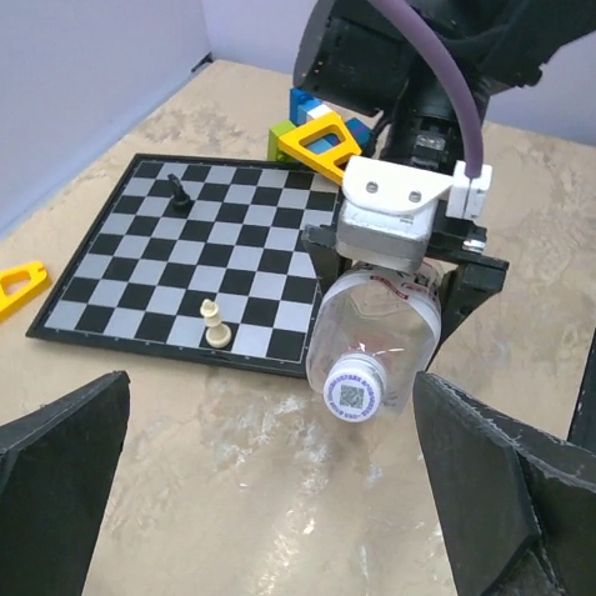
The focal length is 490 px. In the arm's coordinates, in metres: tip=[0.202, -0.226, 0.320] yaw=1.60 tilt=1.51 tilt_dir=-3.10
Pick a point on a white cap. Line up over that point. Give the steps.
White cap: pixel (356, 380)
Where the gripper would land: (323, 571)
Offset right in the picture ≈ 0.030 m
Offset up in the picture ≈ 0.047 m
Picture right, in the arm's axes = (cos(yaw), sin(yaw)) = (cos(1.60), sin(1.60)) = (-0.029, 1.000)
Picture up, in the arm's axes = (-sin(yaw), cos(yaw)) = (-1.000, -0.029)
Move = offset right · picture right + offset up · picture up = 0.030 · (-0.029, 1.000) + 0.047 · (-1.000, -0.029) = (-0.048, 0.029) m
Goal = tip + move = (0.202, -0.226) + (-0.048, 0.029) = (0.154, -0.197) m
Length of the move = √((-0.048)² + 0.029²) = 0.056 m
Already lined up (within 0.02 m)? 0.056 ≥ 0.02, so no
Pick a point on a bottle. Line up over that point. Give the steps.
Bottle: pixel (376, 334)
Where the gripper would land: (323, 571)
Offset right in the picture ≈ 0.045 m
Offset up in the picture ≈ 0.087 m
Picture right, in the arm's axes = (cos(yaw), sin(yaw)) = (cos(1.60), sin(1.60)) = (-0.029, 1.000)
Picture up, in the arm's axes = (-sin(yaw), cos(yaw)) = (-1.000, -0.029)
Move = offset right · picture right + offset up · picture up = 0.045 · (-0.029, 1.000) + 0.087 · (-1.000, -0.029) = (-0.088, 0.042) m
Goal = tip + move = (0.202, -0.226) + (-0.088, 0.042) = (0.114, -0.184) m
Length of the move = √((-0.088)² + 0.042²) = 0.098 m
Already lined up (within 0.02 m)? 0.098 ≥ 0.02, so no
